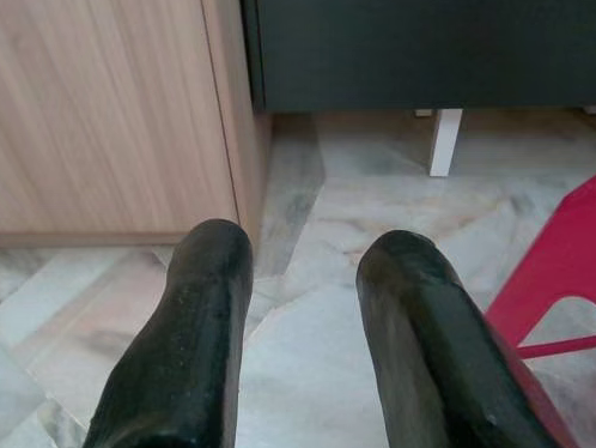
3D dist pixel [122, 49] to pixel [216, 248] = 58.9 centimeters
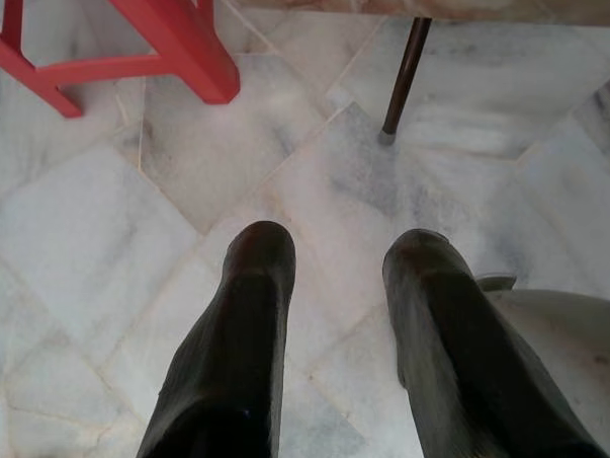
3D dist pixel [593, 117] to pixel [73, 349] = 92.3 centimeters
